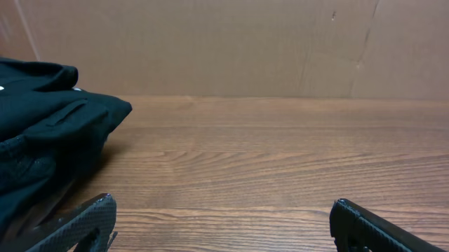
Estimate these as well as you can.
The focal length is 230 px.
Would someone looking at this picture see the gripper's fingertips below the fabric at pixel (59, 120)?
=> Yes.
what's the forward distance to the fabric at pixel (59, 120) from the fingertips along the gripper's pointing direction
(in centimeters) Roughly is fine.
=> 14 cm.
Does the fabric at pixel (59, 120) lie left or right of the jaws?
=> Left.
